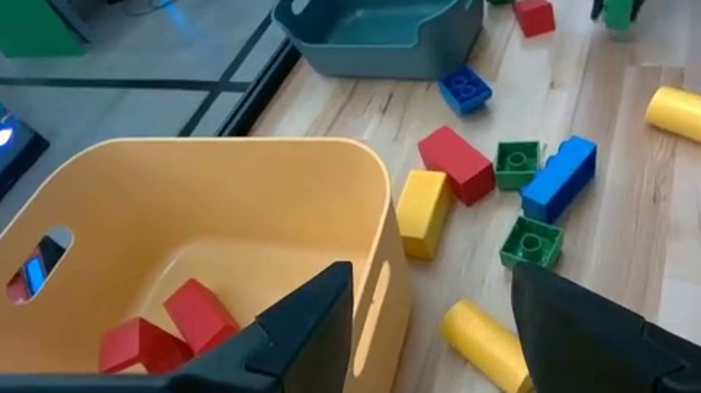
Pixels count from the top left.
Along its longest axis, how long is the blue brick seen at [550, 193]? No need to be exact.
~0.07 meters
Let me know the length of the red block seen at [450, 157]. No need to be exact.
~0.07 meters
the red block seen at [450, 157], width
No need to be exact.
~0.03 meters
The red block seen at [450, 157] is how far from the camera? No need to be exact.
~0.37 meters
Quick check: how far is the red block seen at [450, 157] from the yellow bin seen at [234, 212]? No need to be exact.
~0.18 meters
